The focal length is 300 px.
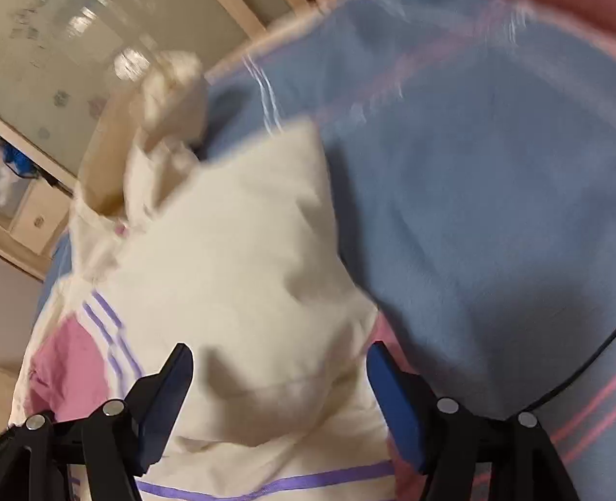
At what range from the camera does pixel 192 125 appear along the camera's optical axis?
35.9 centimetres

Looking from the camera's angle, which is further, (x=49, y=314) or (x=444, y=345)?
(x=49, y=314)

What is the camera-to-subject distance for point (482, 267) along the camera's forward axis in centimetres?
13.5

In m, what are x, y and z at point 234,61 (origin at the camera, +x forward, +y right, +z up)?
(0.557, -0.152, 0.423)

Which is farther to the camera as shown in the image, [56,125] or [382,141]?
[56,125]

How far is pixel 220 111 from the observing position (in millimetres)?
426

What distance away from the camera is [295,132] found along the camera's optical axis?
0.604 ft

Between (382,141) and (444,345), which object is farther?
(382,141)

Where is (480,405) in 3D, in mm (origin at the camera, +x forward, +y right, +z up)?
(104, 78, -66)

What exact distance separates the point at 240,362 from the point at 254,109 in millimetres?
350

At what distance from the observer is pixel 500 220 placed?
14.1cm

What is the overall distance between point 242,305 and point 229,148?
0.267 meters

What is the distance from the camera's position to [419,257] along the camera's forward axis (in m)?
0.156

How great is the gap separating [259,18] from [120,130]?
52.4cm

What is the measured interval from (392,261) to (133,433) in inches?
5.76

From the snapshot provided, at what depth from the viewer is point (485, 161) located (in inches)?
6.41

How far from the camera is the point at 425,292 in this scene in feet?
0.475
